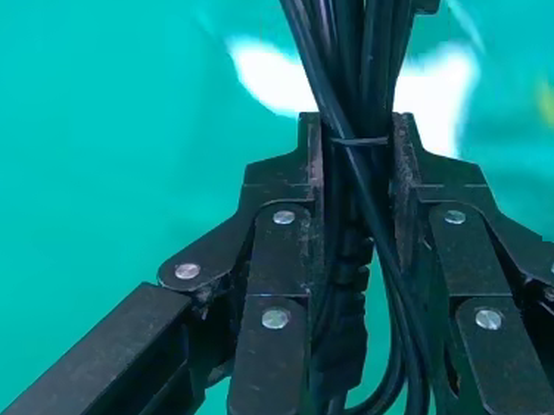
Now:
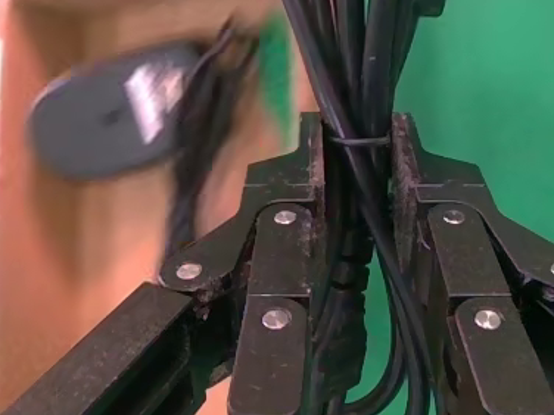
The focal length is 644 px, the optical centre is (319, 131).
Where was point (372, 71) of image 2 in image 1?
moved
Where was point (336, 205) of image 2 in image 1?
moved
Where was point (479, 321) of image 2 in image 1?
on the gripper
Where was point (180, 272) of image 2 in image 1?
on the gripper
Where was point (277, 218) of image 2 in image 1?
on the gripper
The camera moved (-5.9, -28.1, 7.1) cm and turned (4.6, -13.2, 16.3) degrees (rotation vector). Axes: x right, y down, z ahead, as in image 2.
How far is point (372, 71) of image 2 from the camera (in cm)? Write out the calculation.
Same point in image 1: it moved, so can't triangulate
Depth by eye ~ 14.6 cm
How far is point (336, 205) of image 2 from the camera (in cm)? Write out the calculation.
Same point in image 1: it moved, so can't triangulate
Depth by eye ~ 15.4 cm
